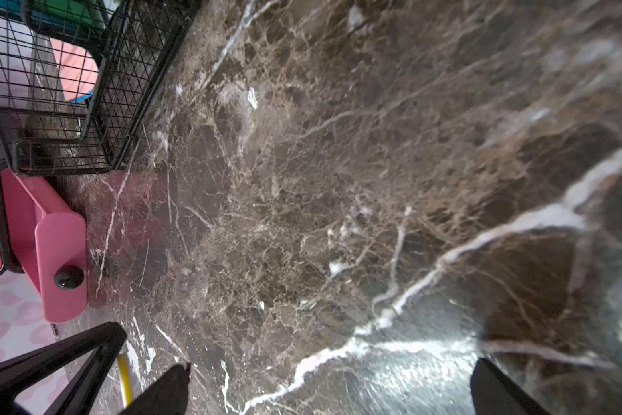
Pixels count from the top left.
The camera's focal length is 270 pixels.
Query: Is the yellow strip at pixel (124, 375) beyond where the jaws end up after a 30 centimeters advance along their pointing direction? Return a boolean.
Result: False
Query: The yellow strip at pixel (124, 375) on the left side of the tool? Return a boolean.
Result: True
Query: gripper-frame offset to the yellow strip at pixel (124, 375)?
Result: Left by 26.7 centimeters, down by 24.7 centimeters, forward by 18.2 centimeters
